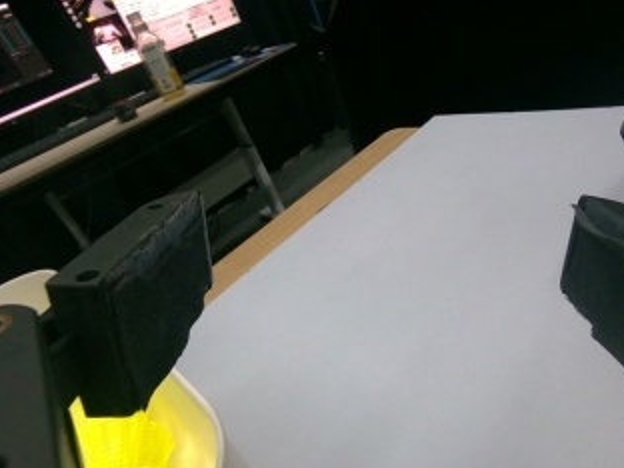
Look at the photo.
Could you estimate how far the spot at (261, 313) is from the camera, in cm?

41.7

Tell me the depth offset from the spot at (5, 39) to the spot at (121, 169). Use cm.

28.1

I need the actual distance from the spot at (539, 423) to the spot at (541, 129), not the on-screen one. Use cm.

41.3

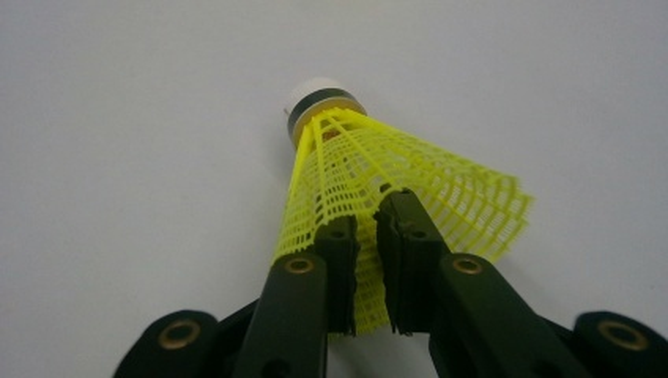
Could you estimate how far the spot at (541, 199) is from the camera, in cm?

12.1

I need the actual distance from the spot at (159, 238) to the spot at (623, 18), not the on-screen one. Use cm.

24.2

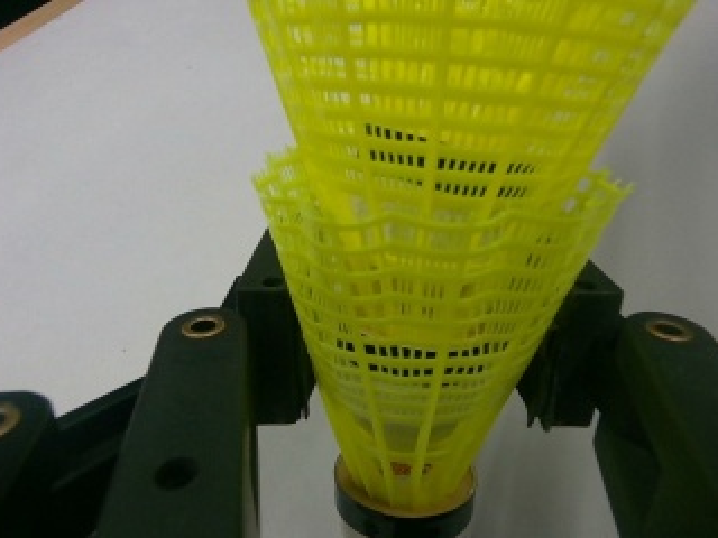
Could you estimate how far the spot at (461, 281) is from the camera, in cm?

6.3

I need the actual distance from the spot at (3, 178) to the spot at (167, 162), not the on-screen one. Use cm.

8.5

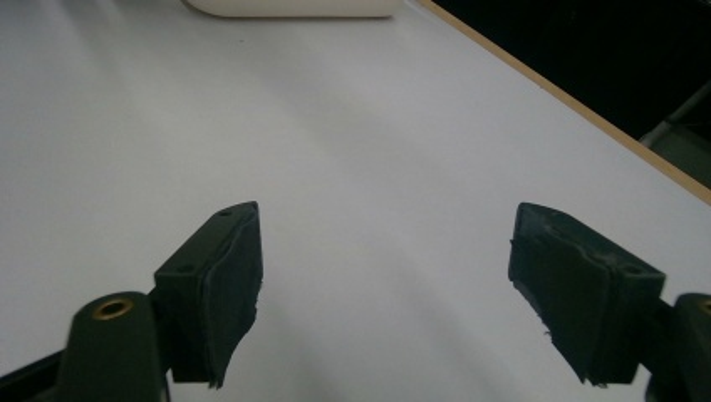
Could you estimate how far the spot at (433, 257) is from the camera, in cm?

19.2

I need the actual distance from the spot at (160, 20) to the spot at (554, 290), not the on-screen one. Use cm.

32.1

